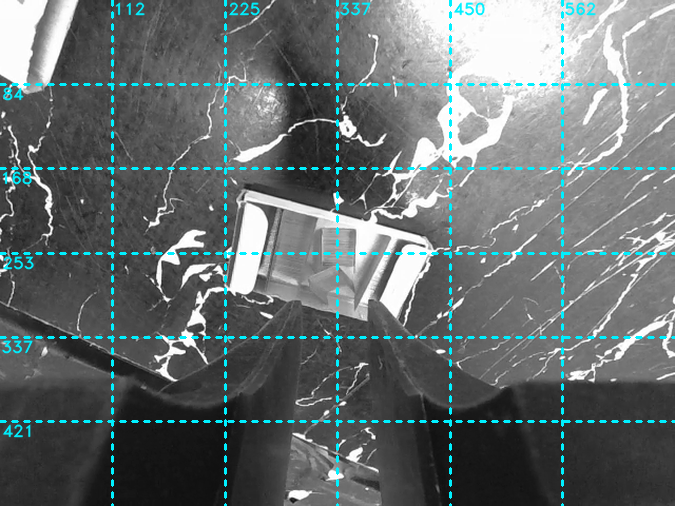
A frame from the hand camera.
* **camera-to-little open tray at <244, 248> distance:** 15 centimeters
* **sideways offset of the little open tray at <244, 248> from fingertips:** Left: 3 centimeters
